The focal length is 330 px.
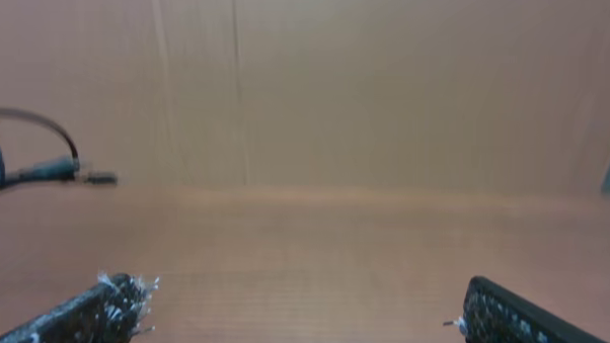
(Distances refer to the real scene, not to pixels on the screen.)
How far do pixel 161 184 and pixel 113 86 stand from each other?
20.7cm

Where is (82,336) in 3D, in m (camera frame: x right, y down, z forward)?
(-0.047, 0.035, 0.069)

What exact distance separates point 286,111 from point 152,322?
0.39 meters

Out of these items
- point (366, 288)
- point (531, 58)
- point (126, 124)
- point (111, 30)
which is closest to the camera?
point (366, 288)

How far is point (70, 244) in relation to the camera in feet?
1.59

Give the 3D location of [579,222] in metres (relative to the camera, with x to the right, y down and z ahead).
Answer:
(0.436, 0.081, 0.515)

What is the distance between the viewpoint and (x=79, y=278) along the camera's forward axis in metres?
0.41

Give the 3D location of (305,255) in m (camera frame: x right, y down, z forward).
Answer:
(0.001, 0.114, 0.448)

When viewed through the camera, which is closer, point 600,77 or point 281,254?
point 281,254

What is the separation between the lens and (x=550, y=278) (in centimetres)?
39.3

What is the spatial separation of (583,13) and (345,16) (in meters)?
0.37

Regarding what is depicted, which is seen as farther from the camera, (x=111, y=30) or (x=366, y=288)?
(x=111, y=30)

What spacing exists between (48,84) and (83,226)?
0.987 feet

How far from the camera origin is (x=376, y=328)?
330 millimetres

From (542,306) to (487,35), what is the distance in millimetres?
406

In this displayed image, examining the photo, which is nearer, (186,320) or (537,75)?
(186,320)

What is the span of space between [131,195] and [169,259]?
262mm

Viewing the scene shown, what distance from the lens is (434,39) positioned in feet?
1.76

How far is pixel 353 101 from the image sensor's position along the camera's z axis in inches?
22.97

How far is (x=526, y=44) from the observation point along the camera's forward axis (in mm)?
524

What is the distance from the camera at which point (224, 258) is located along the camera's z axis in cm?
44.4

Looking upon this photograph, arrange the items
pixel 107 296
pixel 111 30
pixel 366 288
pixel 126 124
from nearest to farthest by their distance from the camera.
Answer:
pixel 107 296, pixel 366 288, pixel 111 30, pixel 126 124

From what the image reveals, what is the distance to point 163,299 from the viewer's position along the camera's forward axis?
1.223 feet
